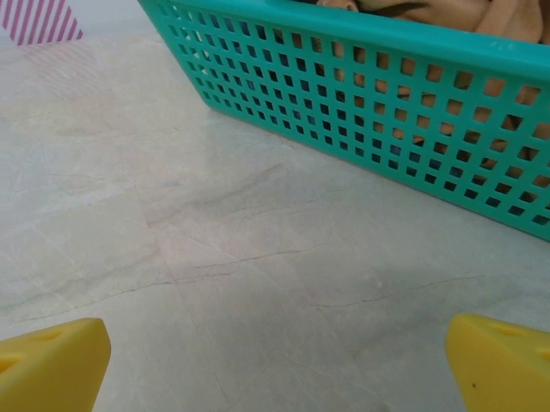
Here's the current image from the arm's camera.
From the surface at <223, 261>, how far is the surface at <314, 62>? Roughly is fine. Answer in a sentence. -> Between the surface at <223, 261> and the surface at <314, 62>, the distance is 11 cm.
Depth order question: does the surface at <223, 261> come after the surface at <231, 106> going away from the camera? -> no
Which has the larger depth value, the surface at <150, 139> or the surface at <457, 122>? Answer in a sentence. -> From the camera's viewpoint, the farther of the surface at <150, 139> and the surface at <457, 122> is the surface at <150, 139>.
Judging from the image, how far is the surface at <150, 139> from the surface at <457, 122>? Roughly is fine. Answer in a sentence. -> A straight line from the surface at <150, 139> to the surface at <457, 122> would be 21 cm long.
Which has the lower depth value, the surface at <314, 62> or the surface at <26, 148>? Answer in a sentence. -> Of the surface at <314, 62> and the surface at <26, 148>, the camera is closer to the surface at <314, 62>.
